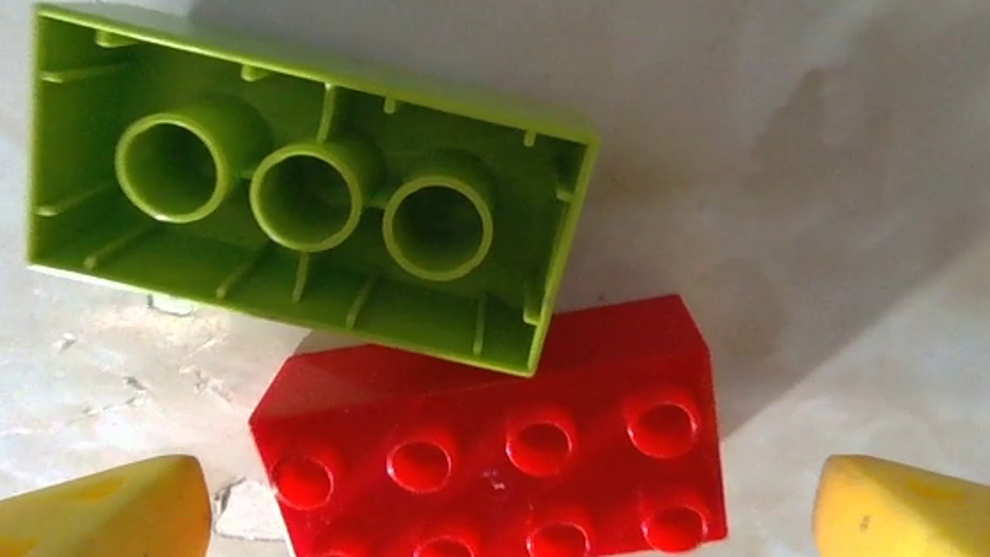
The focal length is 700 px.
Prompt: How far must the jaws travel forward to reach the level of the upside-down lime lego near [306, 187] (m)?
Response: 0.019 meters in the pointing direction.

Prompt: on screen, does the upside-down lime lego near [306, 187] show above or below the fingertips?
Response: In the frame, the upside-down lime lego near [306, 187] is above the fingertips.

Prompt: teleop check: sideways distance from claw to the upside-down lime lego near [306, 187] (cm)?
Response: Looks like 2.8 centimeters to the left.

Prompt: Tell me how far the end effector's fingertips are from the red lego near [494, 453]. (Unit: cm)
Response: 0.6 centimeters from the fingertips.

